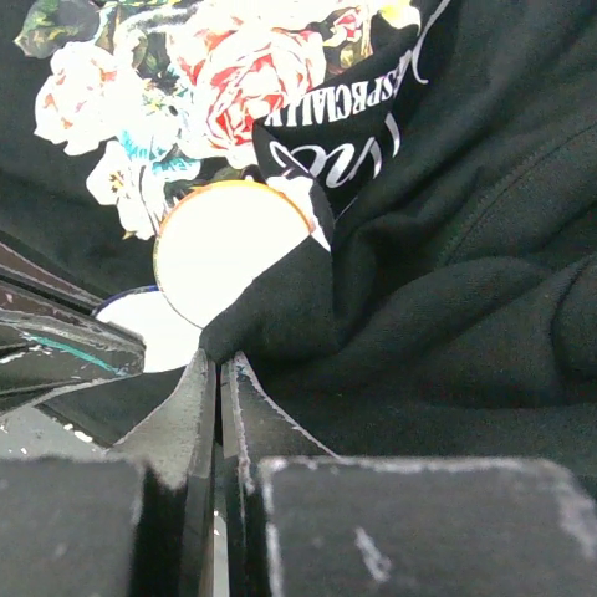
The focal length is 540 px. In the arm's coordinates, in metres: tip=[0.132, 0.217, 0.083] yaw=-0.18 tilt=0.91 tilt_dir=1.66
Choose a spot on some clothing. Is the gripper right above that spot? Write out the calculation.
Clothing: pixel (530, 285)
Spot straight below the gripper: (278, 339)
Gap right in the picture ≈ 0.085 m
Gap up in the picture ≈ 0.020 m
Picture right, in the arm's axes = (cos(yaw), sin(yaw)) = (cos(-0.18), sin(-0.18)) = (0.984, -0.179)
Picture up, in the arm's axes = (-sin(yaw), cos(yaw)) = (0.179, 0.984)
Move = gap right × picture right + gap up × picture up = 0.085 × (0.984, -0.179) + 0.020 × (0.179, 0.984) = (0.087, 0.004) m
Target = tip + move = (0.132, 0.217) + (0.087, 0.004) = (0.219, 0.221) m
Length of the move = √(0.087² + 0.004²) = 0.087 m
Lined up (within 0.02 m)? 0.087 ≥ 0.02, so no
